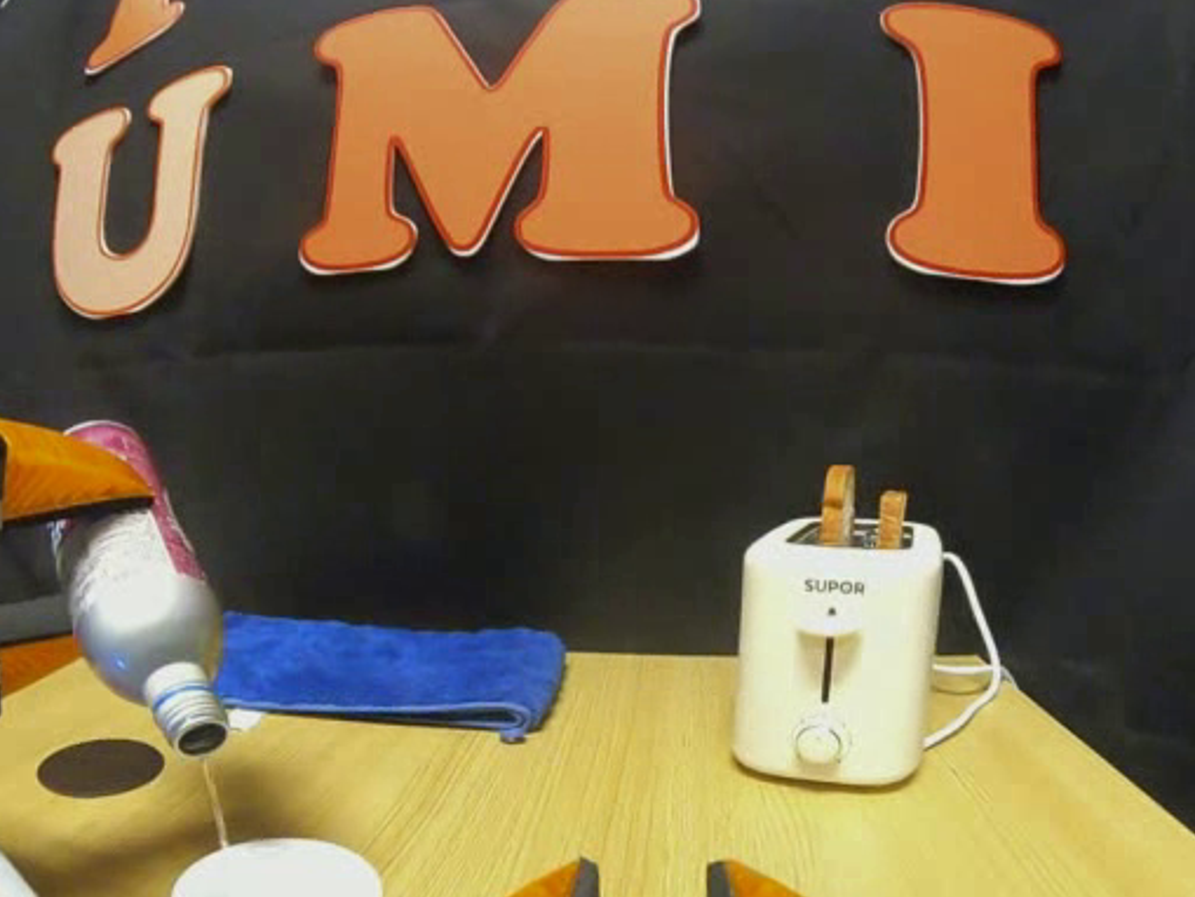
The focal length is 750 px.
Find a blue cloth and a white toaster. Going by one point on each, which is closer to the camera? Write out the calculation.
Blue cloth: pixel (348, 670), depth ~ 60.5 cm
White toaster: pixel (839, 599), depth ~ 41.4 cm
Compare the depths: 41.4 < 60.5
Closer: white toaster
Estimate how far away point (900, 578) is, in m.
0.405
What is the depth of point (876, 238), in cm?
53.4
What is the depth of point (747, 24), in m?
0.482
